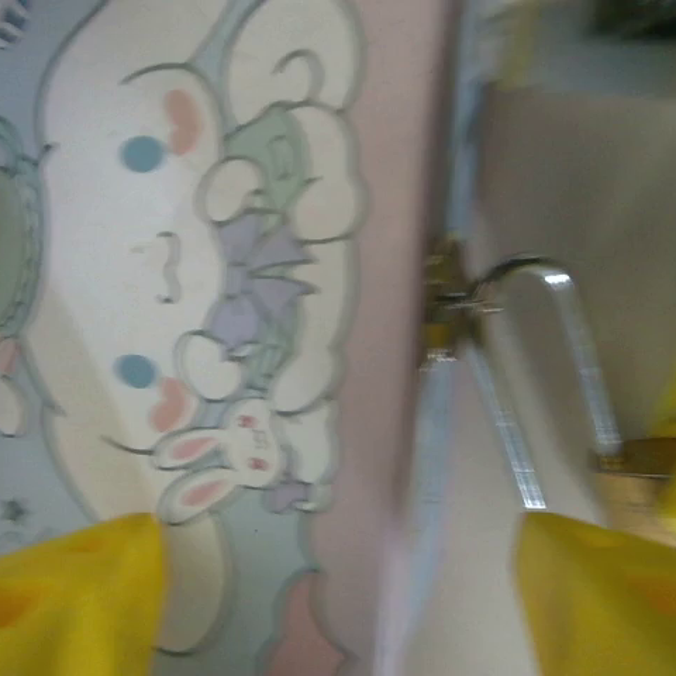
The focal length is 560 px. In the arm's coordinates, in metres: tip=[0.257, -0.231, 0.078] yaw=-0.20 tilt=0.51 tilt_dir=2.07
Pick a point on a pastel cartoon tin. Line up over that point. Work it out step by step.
Pastel cartoon tin: at (183, 302)
Going straight down, the gripper lands at: (341, 543)
Offset right in the image ~ -0.021 m
Offset up in the image ~ 0.041 m
Image right, in the arm's axes = (cos(yaw), sin(yaw)) = (cos(-0.20), sin(-0.20)) = (0.980, -0.199)
Image up, in the arm's axes = (-sin(yaw), cos(yaw)) = (0.199, 0.980)
Move = offset right * image right + offset up * image up = -0.021 * (0.980, -0.199) + 0.041 * (0.199, 0.980) = (-0.012, 0.044) m
New position = tip + move = (0.257, -0.231) + (-0.012, 0.044) = (0.245, -0.187) m
Distance to move = sqrt((-0.012)**2 + 0.044**2) = 0.046 m
Lined up to begin with (within 0.02 m)? 0.046 >= 0.02, so no
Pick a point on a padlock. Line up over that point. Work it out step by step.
Padlock: at (641, 457)
Going straight down, the gripper lands at: (341, 543)
Offset right in the image ~ 0.053 m
Offset up in the image ~ 0.004 m
Image right, in the arm's axes = (cos(yaw), sin(yaw)) = (cos(-0.20), sin(-0.20)) = (0.980, -0.199)
Image up, in the arm's axes = (-sin(yaw), cos(yaw)) = (0.199, 0.980)
Move = offset right * image right + offset up * image up = 0.053 * (0.980, -0.199) + 0.004 * (0.199, 0.980) = (0.053, -0.007) m
New position = tip + move = (0.257, -0.231) + (0.053, -0.007) = (0.310, -0.238) m
Distance to move = sqrt(0.053**2 + (-0.007)**2) = 0.053 m
Lined up to begin with (within 0.02 m)? 0.053 >= 0.02, so no
